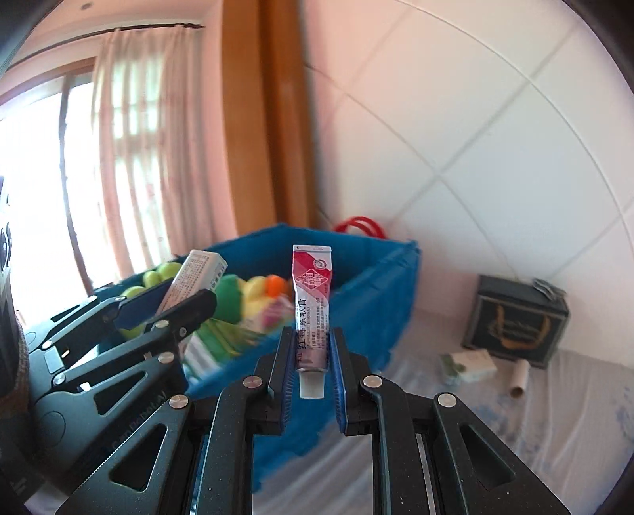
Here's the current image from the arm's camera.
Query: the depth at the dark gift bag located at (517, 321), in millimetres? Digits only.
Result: 406
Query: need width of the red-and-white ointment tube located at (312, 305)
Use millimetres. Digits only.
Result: 17
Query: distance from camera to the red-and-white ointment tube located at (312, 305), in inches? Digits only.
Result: 5.0
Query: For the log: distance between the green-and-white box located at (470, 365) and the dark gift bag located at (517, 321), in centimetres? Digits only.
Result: 15.5
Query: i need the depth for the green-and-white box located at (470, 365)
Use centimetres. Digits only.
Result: 43.4
